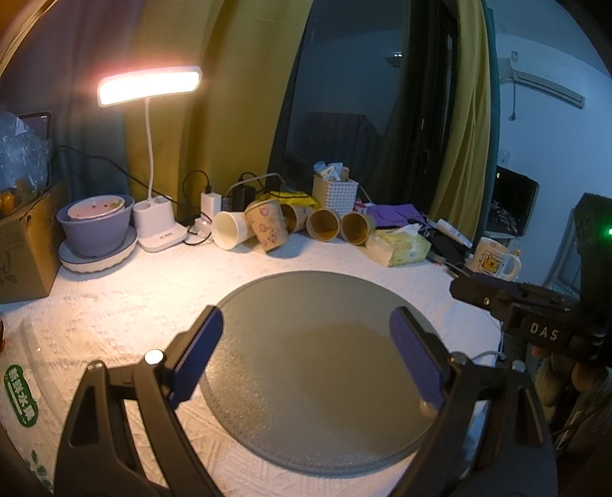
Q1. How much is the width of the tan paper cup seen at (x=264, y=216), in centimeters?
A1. 6.1 cm

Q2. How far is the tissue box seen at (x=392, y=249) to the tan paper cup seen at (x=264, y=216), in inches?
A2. 10.0 in

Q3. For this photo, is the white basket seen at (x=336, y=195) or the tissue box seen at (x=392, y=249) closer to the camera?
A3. The tissue box

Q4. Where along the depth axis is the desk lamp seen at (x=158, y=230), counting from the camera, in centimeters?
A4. 40.8 cm

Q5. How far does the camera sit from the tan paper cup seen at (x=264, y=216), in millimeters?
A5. 413 mm

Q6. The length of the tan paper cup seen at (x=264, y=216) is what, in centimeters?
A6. 8.8 cm

